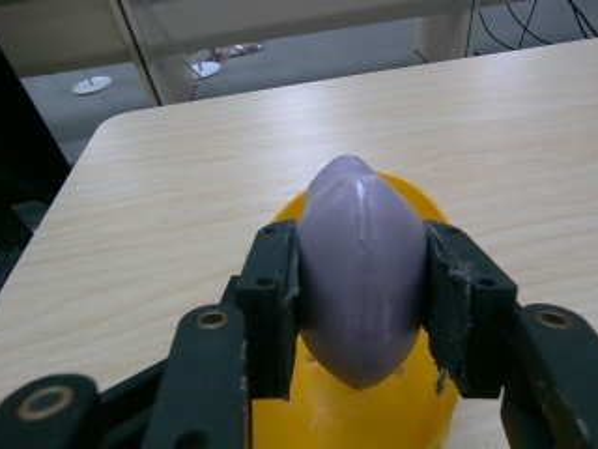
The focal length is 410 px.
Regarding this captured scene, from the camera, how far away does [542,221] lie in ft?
0.699

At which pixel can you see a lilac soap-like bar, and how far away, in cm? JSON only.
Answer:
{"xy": [359, 281], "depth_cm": 8.0}

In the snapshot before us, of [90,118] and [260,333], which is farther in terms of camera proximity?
[90,118]

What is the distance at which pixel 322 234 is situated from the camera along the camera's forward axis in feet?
0.284

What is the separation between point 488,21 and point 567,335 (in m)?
2.440

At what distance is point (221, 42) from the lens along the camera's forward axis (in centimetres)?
161.0

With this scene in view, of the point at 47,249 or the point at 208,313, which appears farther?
the point at 47,249

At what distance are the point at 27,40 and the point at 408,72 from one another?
1.705 metres

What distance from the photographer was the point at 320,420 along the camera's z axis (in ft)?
0.479

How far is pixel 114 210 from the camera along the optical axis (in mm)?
270

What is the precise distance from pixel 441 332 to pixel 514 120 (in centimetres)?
26.8

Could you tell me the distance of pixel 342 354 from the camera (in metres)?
0.084

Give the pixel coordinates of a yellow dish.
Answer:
(354, 414)

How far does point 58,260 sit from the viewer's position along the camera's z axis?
0.240 meters

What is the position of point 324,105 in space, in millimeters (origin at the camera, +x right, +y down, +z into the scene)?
(22, -101, 344)

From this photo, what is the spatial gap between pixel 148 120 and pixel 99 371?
9.50 inches

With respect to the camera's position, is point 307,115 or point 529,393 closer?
point 529,393

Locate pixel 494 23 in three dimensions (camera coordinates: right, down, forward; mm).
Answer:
(1009, -1039, 2020)

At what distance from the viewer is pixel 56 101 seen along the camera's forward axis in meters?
2.350
